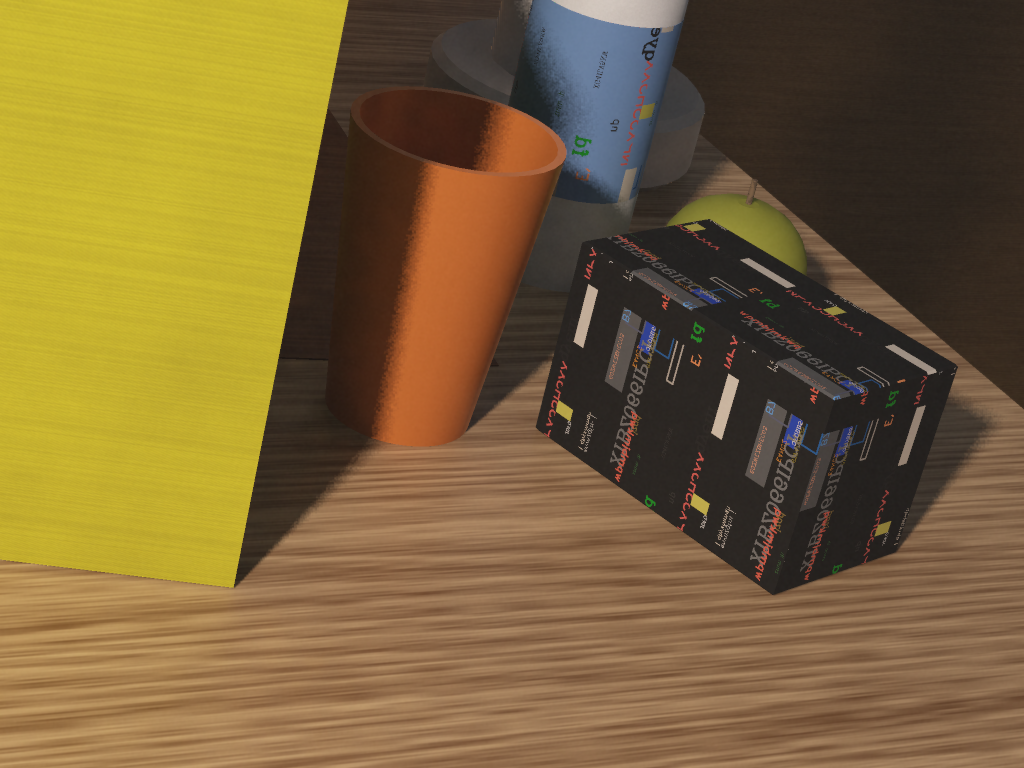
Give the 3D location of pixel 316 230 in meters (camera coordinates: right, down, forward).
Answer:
(-0.079, -0.062, 0.980)

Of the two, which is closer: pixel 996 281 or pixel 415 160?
pixel 415 160

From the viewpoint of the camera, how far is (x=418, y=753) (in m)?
0.679

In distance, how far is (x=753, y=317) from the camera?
808 millimetres

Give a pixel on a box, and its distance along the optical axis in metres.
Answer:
(743,401), 0.794 metres

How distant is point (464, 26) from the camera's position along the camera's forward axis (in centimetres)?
114.1

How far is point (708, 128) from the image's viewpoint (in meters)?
3.420

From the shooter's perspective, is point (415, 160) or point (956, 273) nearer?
point (415, 160)

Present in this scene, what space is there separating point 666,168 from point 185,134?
18.29 inches

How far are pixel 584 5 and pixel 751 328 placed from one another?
188mm

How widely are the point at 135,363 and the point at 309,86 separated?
3.85 inches

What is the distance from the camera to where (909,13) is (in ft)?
13.675

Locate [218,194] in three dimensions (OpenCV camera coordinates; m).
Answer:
(-0.081, -0.053, 0.671)

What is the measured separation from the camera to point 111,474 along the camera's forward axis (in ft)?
2.326

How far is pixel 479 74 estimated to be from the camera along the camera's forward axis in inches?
42.74

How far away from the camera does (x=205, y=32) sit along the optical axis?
0.649 metres

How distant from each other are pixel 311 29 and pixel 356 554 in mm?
188

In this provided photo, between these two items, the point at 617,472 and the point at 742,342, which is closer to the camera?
the point at 742,342
